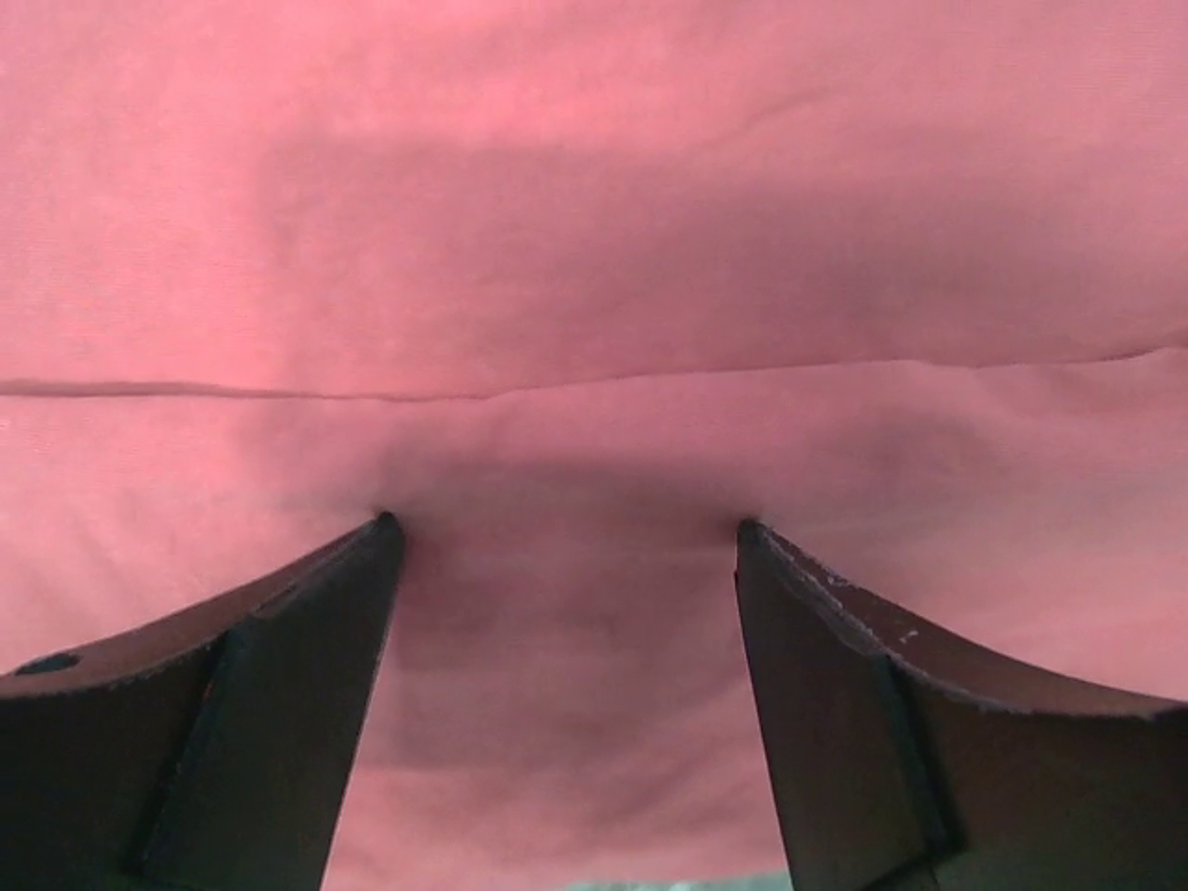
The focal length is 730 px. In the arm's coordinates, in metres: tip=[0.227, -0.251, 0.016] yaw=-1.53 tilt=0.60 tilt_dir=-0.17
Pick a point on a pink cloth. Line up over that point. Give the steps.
Pink cloth: at (587, 283)
Going straight down, the gripper lands at: (561, 531)
Error right in the image ≈ 0.005 m
Error up in the image ≈ 0.051 m
Image right, in the arm's axes = (cos(yaw), sin(yaw)) = (cos(-1.53), sin(-1.53)) = (0.041, -0.999)
Image up, in the arm's axes = (-sin(yaw), cos(yaw)) = (0.999, 0.041)
Move = error right · image right + error up · image up = 0.005 · (0.041, -0.999) + 0.051 · (0.999, 0.041) = (0.051, -0.003) m
Goal = tip + move = (0.227, -0.251) + (0.051, -0.003) = (0.278, -0.254) m
Distance to move = √(0.051² + (-0.003)²) = 0.051 m
Lined up already (within 0.02 m)? 0.051 ≥ 0.02, so no
